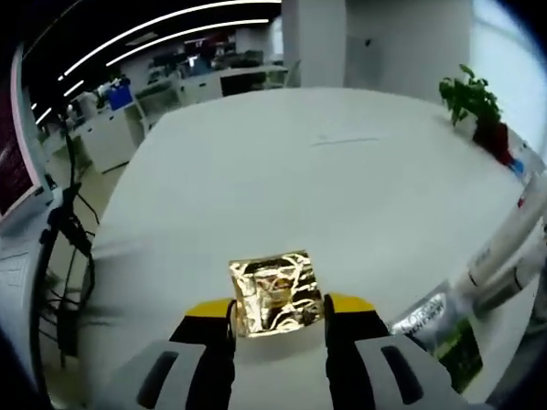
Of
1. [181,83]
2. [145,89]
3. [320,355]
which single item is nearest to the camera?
[320,355]

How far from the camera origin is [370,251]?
0.204 metres

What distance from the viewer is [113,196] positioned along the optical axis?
12.44 inches

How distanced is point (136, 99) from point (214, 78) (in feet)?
2.880

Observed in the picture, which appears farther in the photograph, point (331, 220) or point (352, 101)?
point (352, 101)

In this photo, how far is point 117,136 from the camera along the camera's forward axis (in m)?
1.581

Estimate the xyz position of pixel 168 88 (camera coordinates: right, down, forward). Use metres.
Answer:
(-0.914, -1.024, 1.287)

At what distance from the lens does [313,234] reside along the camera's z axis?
22.9cm

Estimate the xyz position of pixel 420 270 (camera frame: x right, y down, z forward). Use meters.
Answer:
(0.177, 0.079, 0.175)

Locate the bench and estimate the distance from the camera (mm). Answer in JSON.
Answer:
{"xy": [344, 200], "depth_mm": 266}

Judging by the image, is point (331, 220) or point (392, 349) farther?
point (331, 220)

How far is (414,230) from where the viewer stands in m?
0.217

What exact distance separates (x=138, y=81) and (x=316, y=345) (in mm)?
5605

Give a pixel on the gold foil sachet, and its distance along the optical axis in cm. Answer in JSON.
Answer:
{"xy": [273, 292], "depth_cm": 12.3}

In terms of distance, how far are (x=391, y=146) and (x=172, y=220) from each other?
18.58 inches

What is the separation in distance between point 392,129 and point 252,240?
0.522 meters

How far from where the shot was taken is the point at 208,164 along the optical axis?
356mm

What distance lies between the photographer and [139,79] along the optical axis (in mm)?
3200

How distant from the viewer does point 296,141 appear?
1.306 feet
